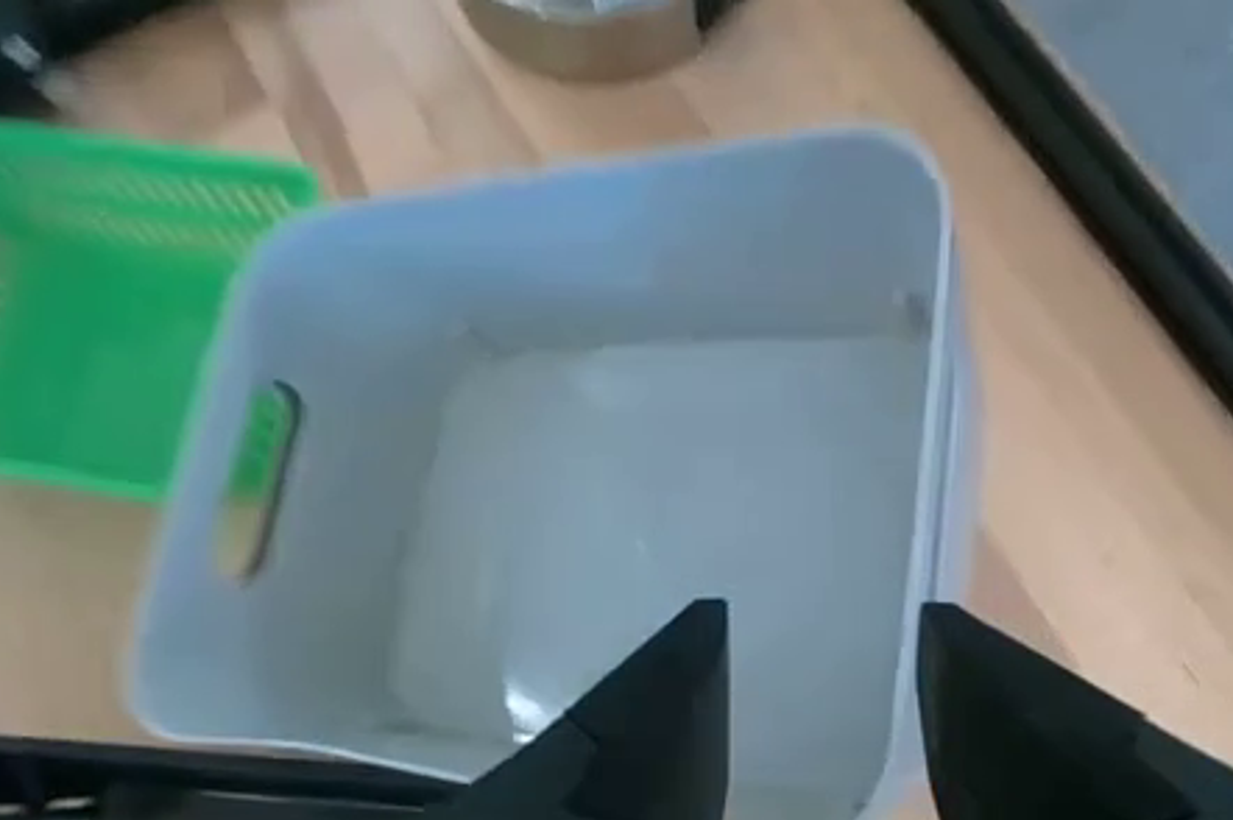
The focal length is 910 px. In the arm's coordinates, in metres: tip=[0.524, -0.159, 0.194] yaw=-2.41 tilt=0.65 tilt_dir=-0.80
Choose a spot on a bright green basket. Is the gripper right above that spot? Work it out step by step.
Bright green basket: pixel (46, 241)
Spot straight below the gripper: (788, 724)
Error right in the picture: about -0.265 m
Error up in the picture: about 0.170 m
Picture right, in the arm's axes = (cos(yaw), sin(yaw)) = (cos(-2.41), sin(-2.41)) = (-0.744, -0.668)
Picture up, in the arm's axes = (-sin(yaw), cos(yaw)) = (0.668, -0.744)
Move = error right * picture right + error up * picture up = -0.265 * (-0.744, -0.668) + 0.170 * (0.668, -0.744) = (0.311, 0.051) m
Target = tip + move = (0.524, -0.159) + (0.311, 0.051) = (0.835, -0.108) m
Length of the move = sqrt(0.311^2 + 0.051^2) = 0.315 m
Lined up (within 0.02 m)? 0.315 >= 0.02, so no
